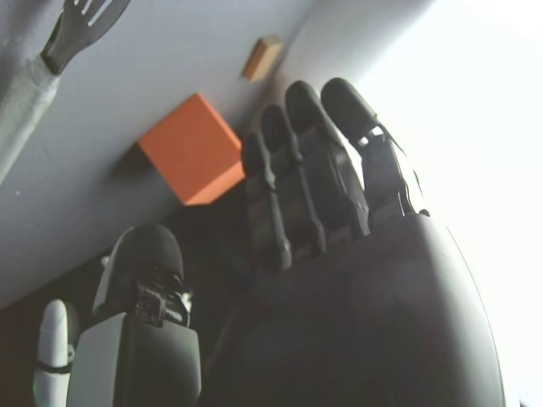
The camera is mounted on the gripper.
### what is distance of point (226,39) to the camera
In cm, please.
approx. 29.2 cm

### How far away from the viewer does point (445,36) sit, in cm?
approx. 30.8 cm

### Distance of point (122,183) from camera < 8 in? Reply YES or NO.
NO

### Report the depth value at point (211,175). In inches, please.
approx. 13.4 in

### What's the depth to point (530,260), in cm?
approx. 43.3 cm

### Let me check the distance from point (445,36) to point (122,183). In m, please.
approx. 0.450 m

